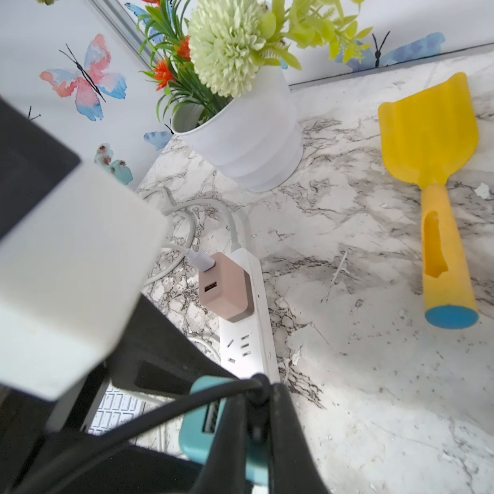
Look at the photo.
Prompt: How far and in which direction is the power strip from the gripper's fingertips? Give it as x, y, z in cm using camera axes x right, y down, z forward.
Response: (-0.3, 2.1, 13.7)

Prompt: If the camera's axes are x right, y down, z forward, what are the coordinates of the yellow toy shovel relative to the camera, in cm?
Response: (15.5, -9.8, 24.1)

